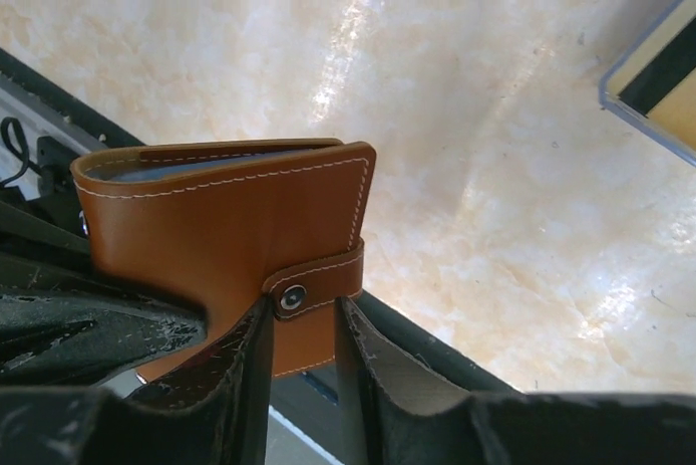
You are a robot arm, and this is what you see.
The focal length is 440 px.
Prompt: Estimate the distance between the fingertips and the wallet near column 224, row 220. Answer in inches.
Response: 1.9 inches

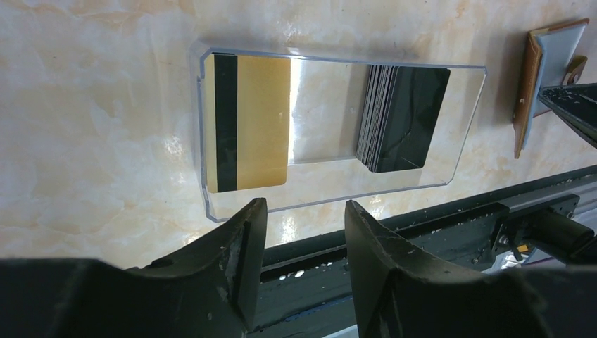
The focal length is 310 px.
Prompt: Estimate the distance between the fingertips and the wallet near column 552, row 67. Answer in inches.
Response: 14.5 inches

